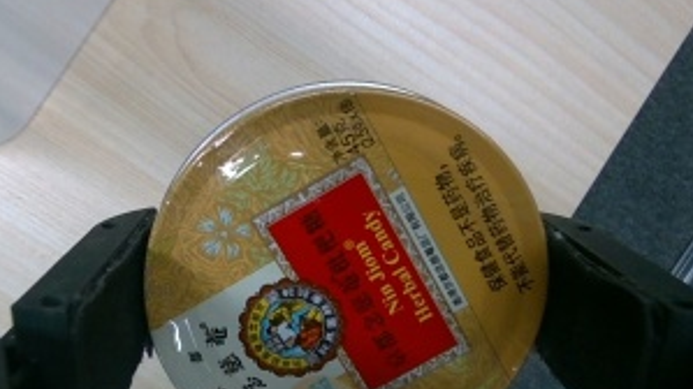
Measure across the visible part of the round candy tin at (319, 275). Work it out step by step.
Real span ≈ 6.0 cm
Edges: (147, 275), (545, 275)
Span in the image = 545 - 147 = 398 px
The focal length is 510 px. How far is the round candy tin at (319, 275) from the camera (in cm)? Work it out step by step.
Depth = focal length × real span / span in the image = 510 × 6.0 / 398 = 7.7 cm
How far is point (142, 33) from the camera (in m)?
0.23
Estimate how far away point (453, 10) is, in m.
0.24
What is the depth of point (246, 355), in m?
0.08
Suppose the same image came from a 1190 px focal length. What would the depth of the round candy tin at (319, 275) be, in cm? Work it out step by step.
Depth = focal length × real span / span in the image = 1190 × 6.0 / 398 = 17.9 cm
